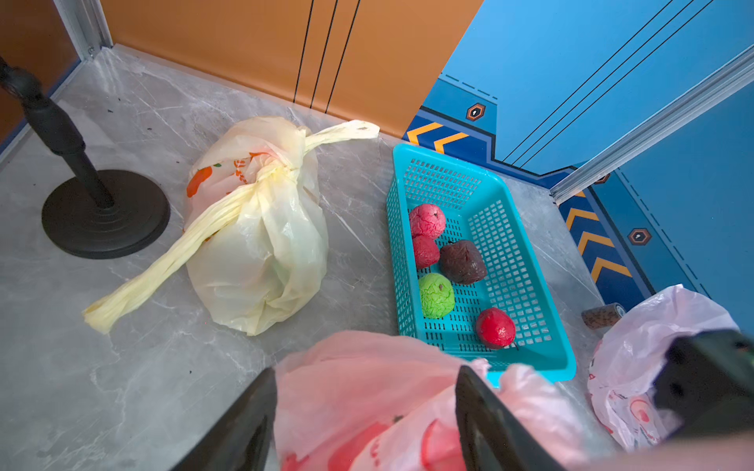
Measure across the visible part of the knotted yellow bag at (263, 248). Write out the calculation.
Actual span ≈ 19.2 cm
Opposite edges: (186, 190), (318, 289)
Span in the image = √((318 − 186)² + (289 − 190)²) = 165 px
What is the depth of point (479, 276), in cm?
45.1
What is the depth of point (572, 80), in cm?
58.3
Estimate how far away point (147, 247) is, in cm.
32.5
